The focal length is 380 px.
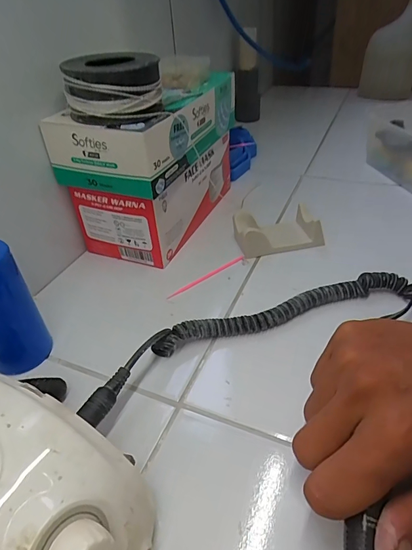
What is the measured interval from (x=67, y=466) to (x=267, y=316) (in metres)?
0.193

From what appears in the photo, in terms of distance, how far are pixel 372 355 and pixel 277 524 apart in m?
0.109

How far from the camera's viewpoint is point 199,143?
0.395 m

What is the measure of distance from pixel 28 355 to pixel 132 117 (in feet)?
0.699

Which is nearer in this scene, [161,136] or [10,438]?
[10,438]

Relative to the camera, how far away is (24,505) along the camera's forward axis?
16.2 cm

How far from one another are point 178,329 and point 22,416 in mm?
140

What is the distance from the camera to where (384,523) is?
17.5 centimetres

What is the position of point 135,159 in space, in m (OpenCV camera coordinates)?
(-0.059, -0.096, 0.318)

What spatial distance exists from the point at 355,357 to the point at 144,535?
0.478 feet

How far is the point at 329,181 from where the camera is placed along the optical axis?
547 mm

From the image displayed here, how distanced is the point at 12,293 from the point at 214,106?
0.275 meters

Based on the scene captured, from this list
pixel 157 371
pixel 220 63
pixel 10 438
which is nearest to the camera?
pixel 10 438

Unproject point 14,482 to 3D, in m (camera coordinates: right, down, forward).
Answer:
(-0.084, 0.091, 0.167)

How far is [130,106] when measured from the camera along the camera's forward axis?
1.029ft

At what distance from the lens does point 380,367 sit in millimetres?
202

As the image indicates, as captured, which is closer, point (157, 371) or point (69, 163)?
point (157, 371)

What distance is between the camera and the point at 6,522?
0.158m

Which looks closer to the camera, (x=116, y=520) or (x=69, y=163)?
(x=116, y=520)

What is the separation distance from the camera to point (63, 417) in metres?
0.203

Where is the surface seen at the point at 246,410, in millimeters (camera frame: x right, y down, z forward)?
(33, 109, 307)

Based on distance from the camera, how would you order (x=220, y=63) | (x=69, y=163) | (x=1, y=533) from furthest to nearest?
(x=220, y=63) > (x=69, y=163) > (x=1, y=533)

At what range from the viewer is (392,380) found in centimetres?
19.3
